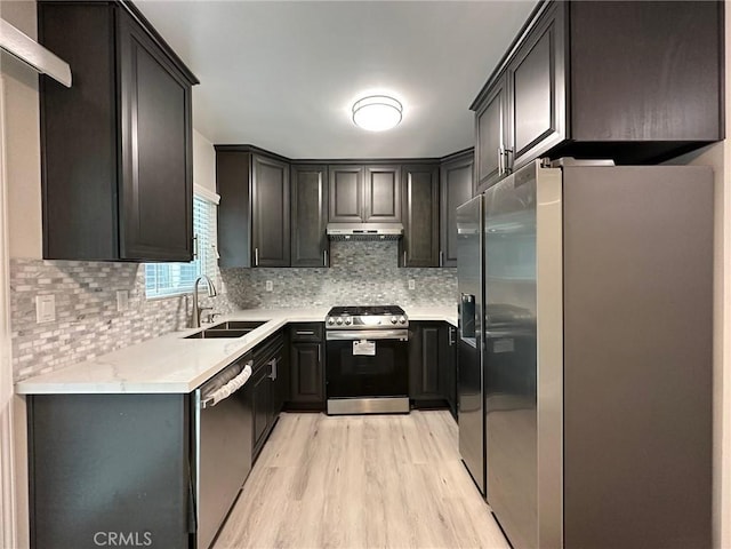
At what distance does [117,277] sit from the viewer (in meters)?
1.81

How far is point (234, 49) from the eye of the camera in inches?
65.9

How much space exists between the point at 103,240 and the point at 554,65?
6.50 ft

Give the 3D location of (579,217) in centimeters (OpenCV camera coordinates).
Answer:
(81, -21, 126)

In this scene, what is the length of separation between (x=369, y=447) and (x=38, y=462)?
6.12 feet

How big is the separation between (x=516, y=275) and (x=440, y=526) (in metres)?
1.37

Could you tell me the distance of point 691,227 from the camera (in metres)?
1.26

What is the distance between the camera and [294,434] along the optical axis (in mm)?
2740

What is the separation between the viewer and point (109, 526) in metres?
1.32

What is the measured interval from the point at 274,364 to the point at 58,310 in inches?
59.7

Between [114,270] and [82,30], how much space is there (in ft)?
3.55

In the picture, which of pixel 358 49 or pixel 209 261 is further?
pixel 209 261

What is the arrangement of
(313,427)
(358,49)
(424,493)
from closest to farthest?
(358,49)
(424,493)
(313,427)

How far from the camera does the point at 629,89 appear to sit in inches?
51.2

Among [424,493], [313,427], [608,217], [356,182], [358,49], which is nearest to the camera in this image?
[608,217]

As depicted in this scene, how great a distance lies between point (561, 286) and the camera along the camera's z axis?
126cm

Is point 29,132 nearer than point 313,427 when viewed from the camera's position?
Yes

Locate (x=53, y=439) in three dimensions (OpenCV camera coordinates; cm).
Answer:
(-122, 65, 131)

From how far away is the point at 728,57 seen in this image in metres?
1.28

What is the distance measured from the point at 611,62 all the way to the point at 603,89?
11 cm

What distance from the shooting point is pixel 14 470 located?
126cm

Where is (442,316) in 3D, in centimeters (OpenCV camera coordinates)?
(73, 39, 315)

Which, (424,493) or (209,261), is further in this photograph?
(209,261)
